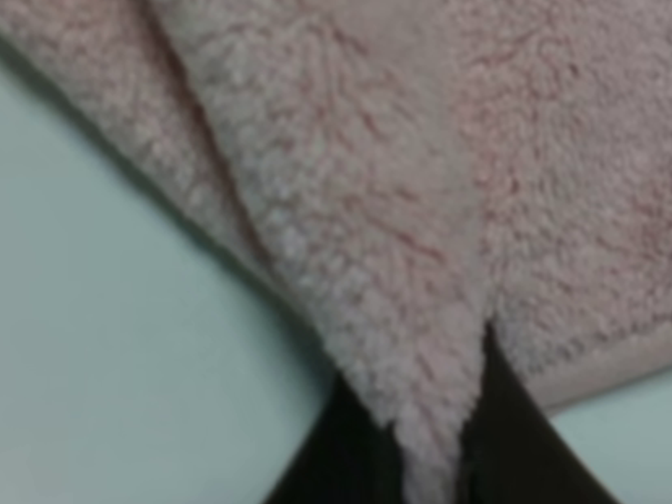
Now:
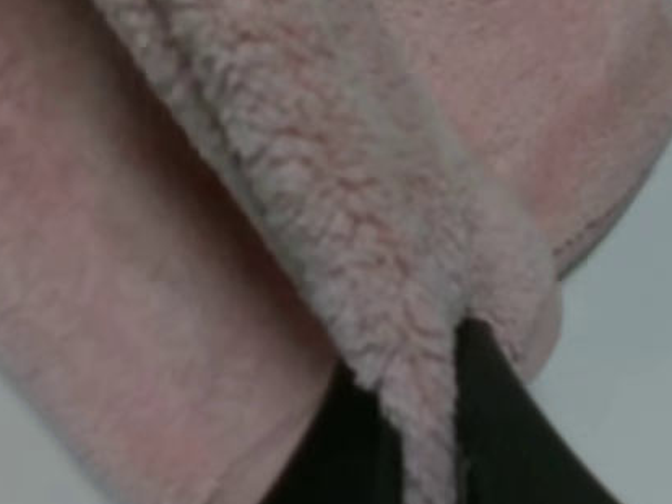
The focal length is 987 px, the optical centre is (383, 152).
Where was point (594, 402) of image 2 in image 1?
out of view
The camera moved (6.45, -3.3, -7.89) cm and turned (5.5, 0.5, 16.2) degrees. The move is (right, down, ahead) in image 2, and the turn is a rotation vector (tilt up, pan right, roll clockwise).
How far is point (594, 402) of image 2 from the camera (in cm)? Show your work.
Match in image 1: out of view, so can't triangulate
Depth by eye ≈ 21.7 cm
